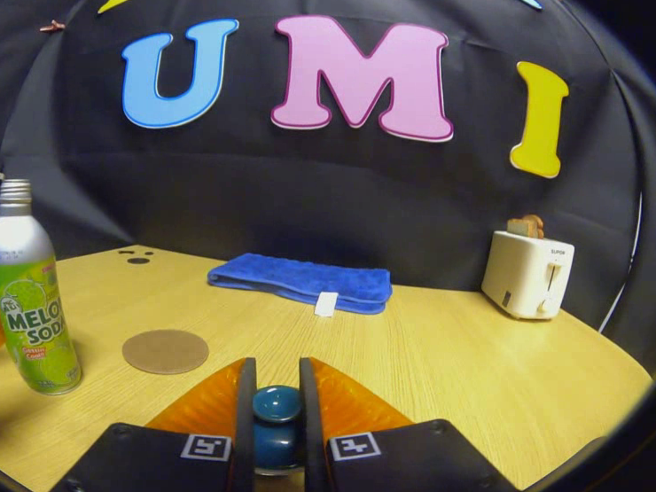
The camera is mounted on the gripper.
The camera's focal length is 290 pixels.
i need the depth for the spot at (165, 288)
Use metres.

0.477 m

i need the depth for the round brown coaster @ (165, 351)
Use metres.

0.261 m

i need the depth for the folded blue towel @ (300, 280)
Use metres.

0.580 m

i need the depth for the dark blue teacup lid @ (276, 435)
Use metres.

0.084 m

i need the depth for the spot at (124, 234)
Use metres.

0.759 m

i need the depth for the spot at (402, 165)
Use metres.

0.592 m

